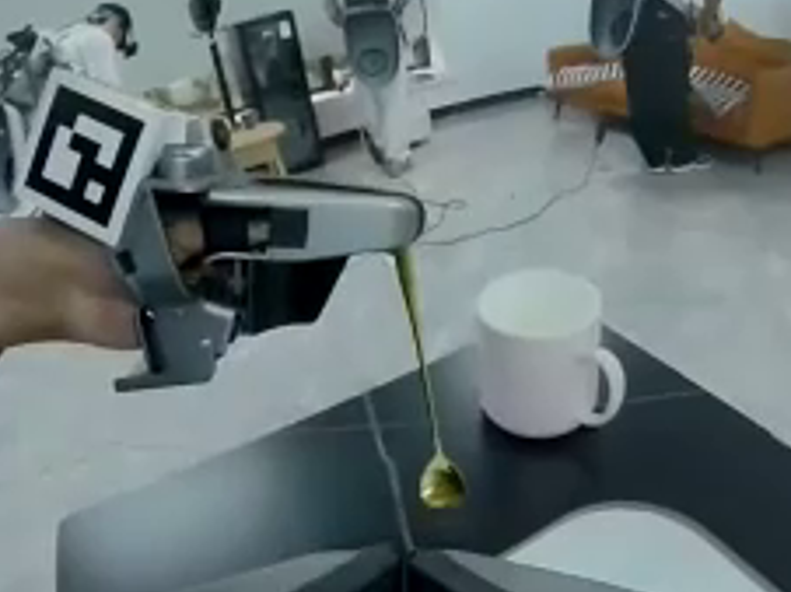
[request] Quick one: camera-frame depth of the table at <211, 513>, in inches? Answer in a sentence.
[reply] Relative to the camera, the table at <211, 513> sits at a depth of 13.3 inches.
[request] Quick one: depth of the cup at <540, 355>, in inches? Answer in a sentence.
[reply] Relative to the camera, the cup at <540, 355> sits at a depth of 12.5 inches.
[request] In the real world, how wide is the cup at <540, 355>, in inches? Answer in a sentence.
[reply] The physical width of the cup at <540, 355> comes out to 3.2 inches.
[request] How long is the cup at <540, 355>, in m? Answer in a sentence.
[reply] A ruler laid along the cup at <540, 355> would read about 0.115 metres.
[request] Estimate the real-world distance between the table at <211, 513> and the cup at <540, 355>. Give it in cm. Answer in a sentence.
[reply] The straight-line distance between the table at <211, 513> and the cup at <540, 355> is 24.5 centimetres.
